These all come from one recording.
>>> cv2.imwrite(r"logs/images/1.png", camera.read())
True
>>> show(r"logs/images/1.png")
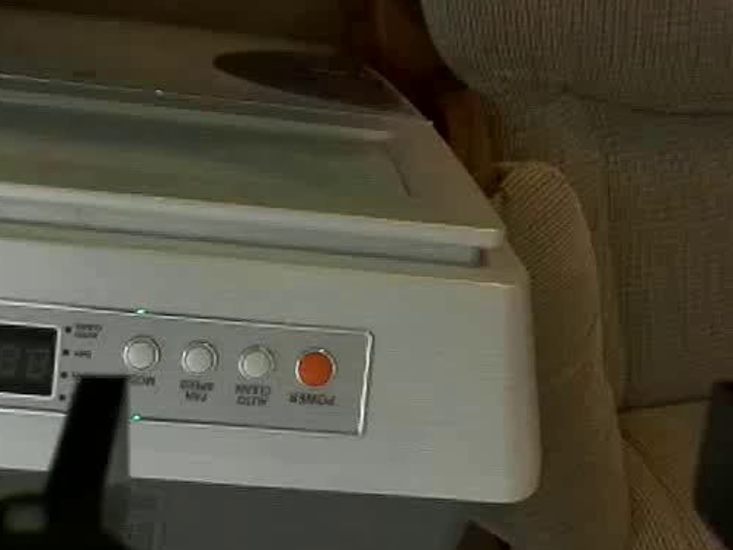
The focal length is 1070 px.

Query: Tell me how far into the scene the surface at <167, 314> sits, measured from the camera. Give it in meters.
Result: 0.459 m
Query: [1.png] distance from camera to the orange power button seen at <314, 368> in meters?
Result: 0.475 m
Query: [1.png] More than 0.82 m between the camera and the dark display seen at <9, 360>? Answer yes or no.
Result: no
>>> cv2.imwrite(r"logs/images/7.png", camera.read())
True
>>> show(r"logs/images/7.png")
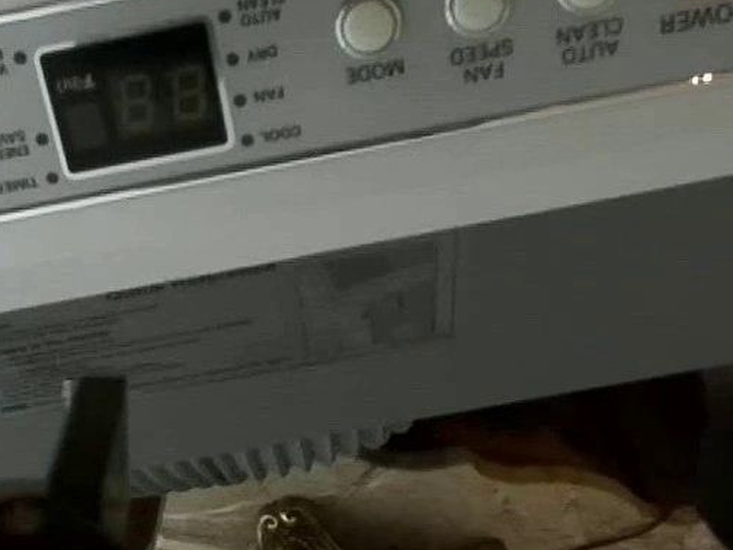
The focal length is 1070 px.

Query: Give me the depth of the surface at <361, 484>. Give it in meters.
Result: 0.690 m
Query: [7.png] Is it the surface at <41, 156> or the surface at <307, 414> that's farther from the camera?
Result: the surface at <307, 414>
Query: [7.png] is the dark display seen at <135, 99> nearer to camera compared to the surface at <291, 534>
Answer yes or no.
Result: yes
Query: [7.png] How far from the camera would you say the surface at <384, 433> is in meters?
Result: 0.394 m
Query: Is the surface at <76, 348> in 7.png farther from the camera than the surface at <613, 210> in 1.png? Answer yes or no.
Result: no
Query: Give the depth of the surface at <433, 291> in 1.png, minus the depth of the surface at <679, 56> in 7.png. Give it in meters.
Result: 0.215 m
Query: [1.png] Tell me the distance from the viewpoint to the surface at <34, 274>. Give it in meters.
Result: 0.443 m
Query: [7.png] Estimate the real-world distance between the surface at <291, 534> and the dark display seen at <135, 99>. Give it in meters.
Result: 0.498 m
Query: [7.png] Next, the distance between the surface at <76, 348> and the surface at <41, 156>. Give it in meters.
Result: 0.079 m
